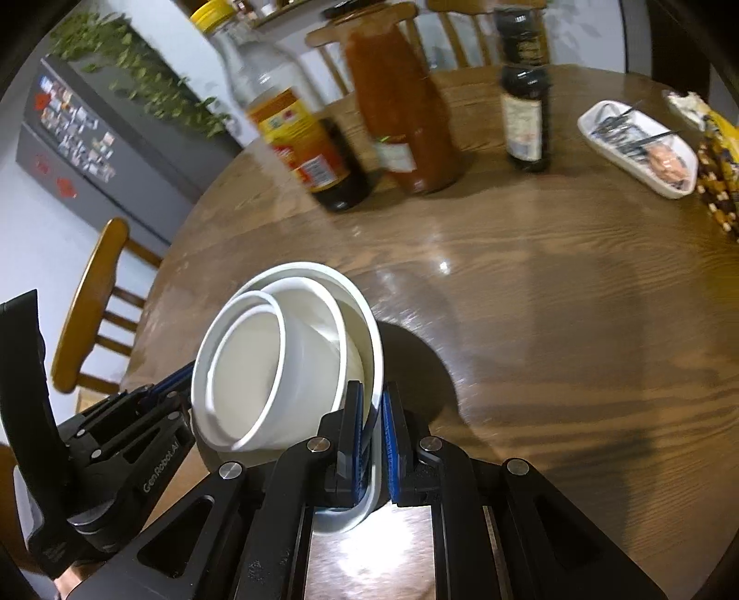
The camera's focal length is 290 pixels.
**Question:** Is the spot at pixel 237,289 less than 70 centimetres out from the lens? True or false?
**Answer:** True.

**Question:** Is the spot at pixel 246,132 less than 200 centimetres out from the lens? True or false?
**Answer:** True.

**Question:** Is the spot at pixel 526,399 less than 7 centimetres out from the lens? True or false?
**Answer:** False.

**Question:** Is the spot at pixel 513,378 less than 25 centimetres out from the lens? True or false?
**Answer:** True.

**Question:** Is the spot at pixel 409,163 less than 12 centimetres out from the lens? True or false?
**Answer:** False.

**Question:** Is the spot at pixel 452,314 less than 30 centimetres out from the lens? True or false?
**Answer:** True.

